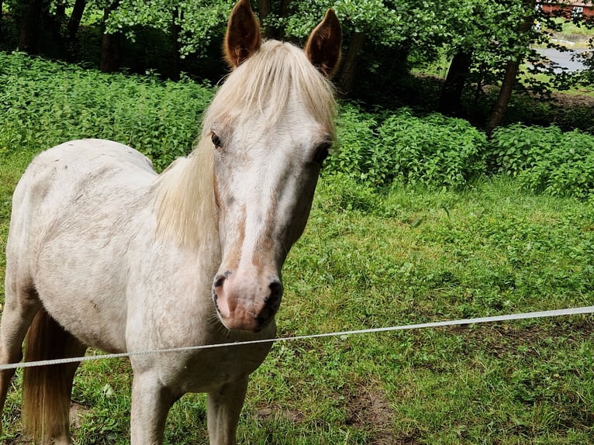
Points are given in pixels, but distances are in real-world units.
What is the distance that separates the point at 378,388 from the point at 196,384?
1.88 metres

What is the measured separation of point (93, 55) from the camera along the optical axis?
14.3 metres

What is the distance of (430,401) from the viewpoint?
3502 mm

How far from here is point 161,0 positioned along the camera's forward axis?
8438 mm

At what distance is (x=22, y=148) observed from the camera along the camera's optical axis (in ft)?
24.3

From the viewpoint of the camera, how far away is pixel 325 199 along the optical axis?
6648 mm

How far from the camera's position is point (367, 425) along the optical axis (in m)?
3.37

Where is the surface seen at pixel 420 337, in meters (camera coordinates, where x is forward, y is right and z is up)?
(4.21, 0.97, -0.90)

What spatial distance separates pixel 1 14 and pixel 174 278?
1588 cm

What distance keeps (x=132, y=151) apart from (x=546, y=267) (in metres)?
4.15

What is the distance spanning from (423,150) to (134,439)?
6.57 metres

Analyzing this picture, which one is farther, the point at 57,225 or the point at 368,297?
the point at 368,297

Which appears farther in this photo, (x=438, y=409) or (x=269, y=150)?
(x=438, y=409)

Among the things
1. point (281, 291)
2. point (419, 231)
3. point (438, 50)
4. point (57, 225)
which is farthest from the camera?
point (438, 50)

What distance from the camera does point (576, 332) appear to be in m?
4.38

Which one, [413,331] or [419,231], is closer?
[413,331]

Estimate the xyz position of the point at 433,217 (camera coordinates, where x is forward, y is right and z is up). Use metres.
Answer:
(6.59, 1.67, 0.06)

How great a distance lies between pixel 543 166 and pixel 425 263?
3.58 metres

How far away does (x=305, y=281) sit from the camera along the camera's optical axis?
4832mm

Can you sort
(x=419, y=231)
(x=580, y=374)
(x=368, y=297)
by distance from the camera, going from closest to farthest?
(x=580, y=374) < (x=368, y=297) < (x=419, y=231)

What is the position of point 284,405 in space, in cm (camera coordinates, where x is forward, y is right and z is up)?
(346, -8, -118)

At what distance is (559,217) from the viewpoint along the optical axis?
22.1ft

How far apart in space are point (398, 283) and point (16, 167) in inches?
199
